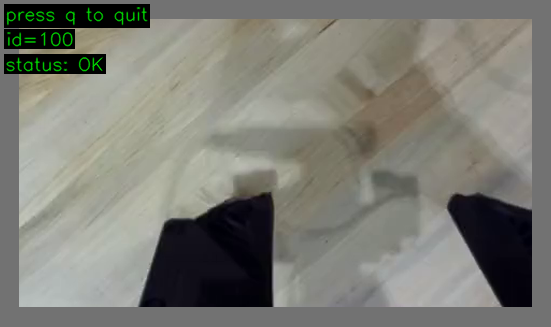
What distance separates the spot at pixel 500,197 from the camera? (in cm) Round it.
Somewhere near 41 centimeters.
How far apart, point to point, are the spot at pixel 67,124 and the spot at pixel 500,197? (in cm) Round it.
Close to 46 centimeters.
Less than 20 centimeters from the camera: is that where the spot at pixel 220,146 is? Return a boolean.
False
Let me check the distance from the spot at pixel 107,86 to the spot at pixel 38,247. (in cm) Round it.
Approximately 19 centimeters.
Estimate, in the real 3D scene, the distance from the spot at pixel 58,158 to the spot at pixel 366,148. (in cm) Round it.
Around 33 centimeters, point to point.
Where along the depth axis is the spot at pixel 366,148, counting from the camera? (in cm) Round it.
It's roughly 41 centimeters from the lens.
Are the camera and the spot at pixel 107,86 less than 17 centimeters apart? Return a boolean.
False
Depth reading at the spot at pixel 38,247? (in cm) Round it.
The spot at pixel 38,247 sits about 41 centimeters away.
